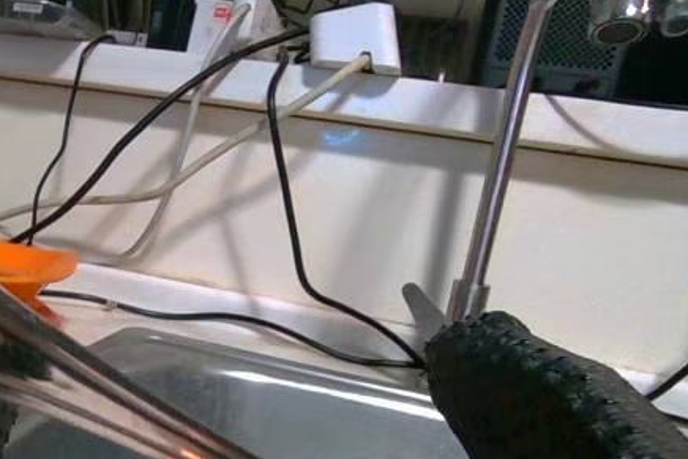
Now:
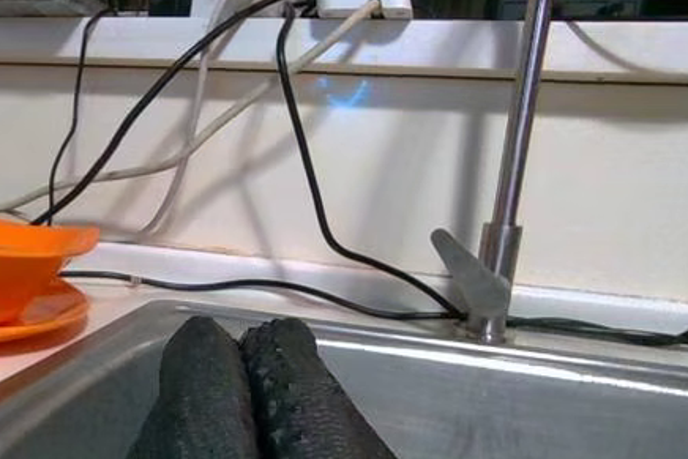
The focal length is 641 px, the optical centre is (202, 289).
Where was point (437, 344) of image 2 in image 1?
[400, 394]
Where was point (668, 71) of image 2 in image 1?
[635, 151]
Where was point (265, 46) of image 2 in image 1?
[257, 88]
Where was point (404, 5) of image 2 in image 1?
[394, 63]
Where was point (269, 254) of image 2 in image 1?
[244, 289]
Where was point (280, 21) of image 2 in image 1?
[273, 65]
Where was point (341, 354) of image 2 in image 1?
[306, 396]
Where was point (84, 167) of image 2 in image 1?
[70, 189]
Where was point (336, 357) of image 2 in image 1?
[301, 399]
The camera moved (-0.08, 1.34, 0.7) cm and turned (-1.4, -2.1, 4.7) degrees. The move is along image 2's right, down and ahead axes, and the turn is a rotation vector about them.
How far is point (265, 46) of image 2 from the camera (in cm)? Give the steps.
Match in image 1: (257, 88)
Lens distortion: small
Without the rotation = (257, 88) rotated by (1.4, 2.1, -4.7) degrees = (264, 65)
Disparity in y = 65 - 46 = 19 px
Pixels from centre = 65 - 289 = -224 px
Depth = (focal length · move down - pixels from centre · move ahead) / disparity = (641 · 1.34 - (-224) · 0.7) / 19 = (858.94 - (-156.8)) / 19 = 1015.74 / 19 = 53.5 cm
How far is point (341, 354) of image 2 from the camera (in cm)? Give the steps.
Match in image 1: (306, 396)
Lens distortion: small
Without the rotation = (306, 396) rotated by (1.4, 2.1, -4.7) degrees = (338, 371)
Disparity in y = 371 - 354 = 17 px
Pixels from centre = 371 - 289 = 82 px
Depth = (focal length · move down - pixels from centre · move ahead) / disparity = (641 · 1.34 - 82 · 0.7) / 17 = (858.94 - 57.4) / 17 = 801.54 / 17 = 47.1 cm
